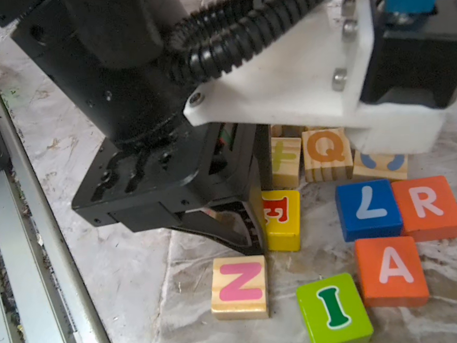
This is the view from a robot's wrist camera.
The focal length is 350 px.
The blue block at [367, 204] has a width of 3 cm.
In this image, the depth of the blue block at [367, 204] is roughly 20 cm.
